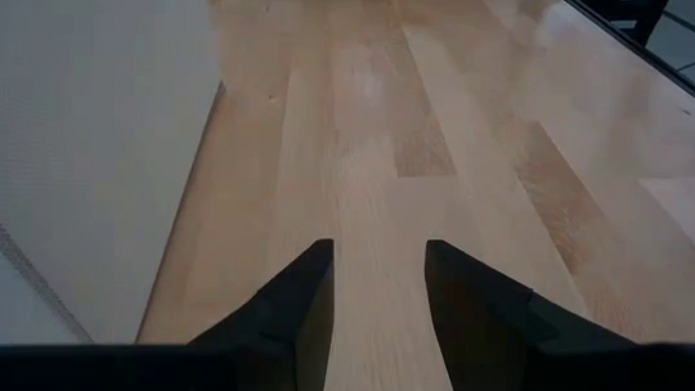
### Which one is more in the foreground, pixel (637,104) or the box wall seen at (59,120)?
The box wall seen at (59,120).

